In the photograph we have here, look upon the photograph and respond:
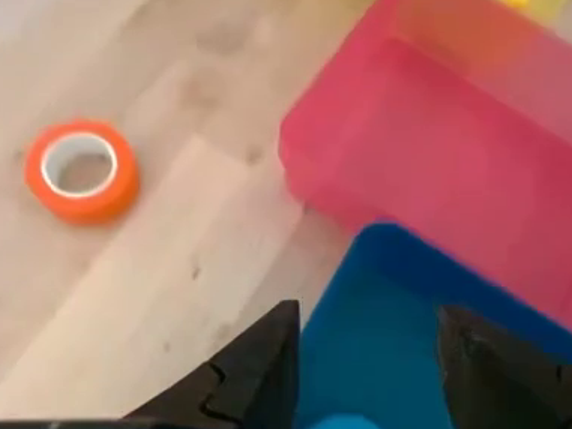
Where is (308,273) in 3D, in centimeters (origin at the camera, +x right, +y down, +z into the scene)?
(1.5, 3.9, 31.6)

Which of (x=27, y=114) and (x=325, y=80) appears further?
(x=27, y=114)

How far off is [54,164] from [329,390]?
22.0cm

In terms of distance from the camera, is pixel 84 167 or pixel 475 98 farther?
pixel 475 98

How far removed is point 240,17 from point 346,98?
0.104m

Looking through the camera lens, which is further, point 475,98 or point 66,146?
point 475,98

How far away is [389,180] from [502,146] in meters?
0.099

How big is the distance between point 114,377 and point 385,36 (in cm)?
30.7

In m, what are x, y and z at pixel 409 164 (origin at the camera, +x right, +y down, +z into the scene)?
(0.090, -0.037, 0.352)

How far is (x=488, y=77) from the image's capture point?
1.227ft

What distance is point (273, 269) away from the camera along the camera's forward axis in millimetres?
315

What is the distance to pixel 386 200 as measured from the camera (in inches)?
13.37

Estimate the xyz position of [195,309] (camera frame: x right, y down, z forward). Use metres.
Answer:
(-0.055, 0.059, 0.301)

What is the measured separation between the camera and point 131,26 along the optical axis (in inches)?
14.43

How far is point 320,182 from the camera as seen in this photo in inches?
11.30

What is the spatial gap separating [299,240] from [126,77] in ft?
0.551

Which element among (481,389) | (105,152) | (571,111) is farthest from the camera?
(571,111)

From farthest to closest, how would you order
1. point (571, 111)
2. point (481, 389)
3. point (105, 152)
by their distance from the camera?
point (571, 111), point (105, 152), point (481, 389)

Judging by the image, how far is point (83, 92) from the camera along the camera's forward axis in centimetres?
34.4

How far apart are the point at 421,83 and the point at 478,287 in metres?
0.183

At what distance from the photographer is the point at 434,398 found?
29.5 cm

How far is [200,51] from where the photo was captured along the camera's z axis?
1.199 ft

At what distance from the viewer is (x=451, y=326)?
0.302ft
